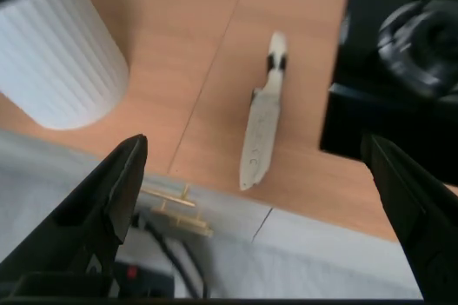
gripper aperture needed for the knife? I need it in inches. Number only.
1.6

What's the distance from my viewpoint to the knife? I need it in inches. Number only.
15.0

Checking: how far is the holder from my camera right now? I need it in inches. Number only.
12.2

